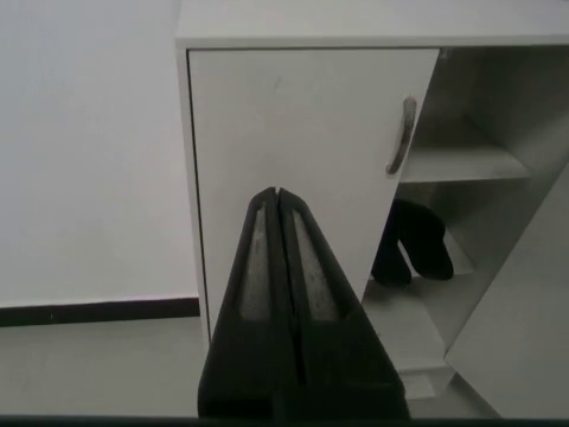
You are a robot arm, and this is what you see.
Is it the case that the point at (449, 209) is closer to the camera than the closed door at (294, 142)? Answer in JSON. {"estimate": false}
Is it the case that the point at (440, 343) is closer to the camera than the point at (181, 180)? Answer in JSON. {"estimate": false}
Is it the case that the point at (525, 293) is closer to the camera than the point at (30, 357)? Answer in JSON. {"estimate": true}
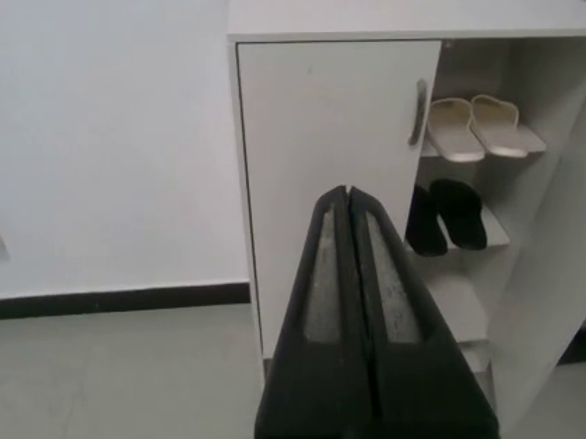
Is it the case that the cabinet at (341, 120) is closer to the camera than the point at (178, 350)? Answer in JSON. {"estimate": true}
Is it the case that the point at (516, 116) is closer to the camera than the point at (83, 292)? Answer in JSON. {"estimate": true}
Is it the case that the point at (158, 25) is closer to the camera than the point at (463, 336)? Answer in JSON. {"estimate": true}
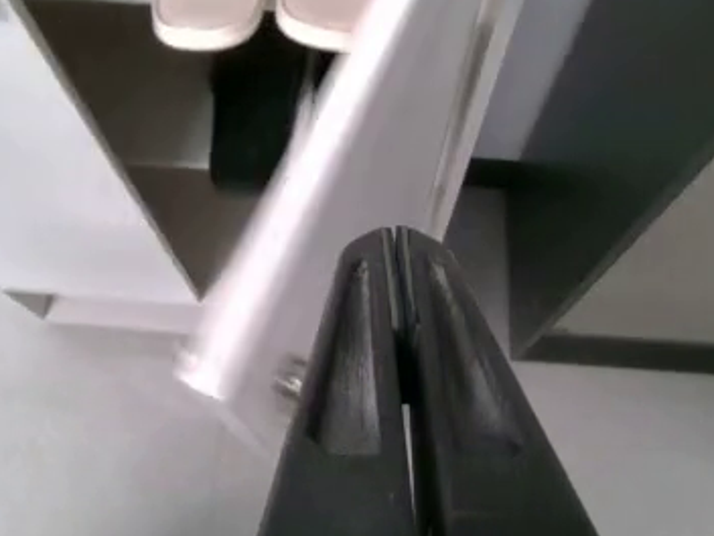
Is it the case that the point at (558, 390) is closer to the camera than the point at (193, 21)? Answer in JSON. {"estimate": false}
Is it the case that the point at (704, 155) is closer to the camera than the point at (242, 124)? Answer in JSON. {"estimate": true}
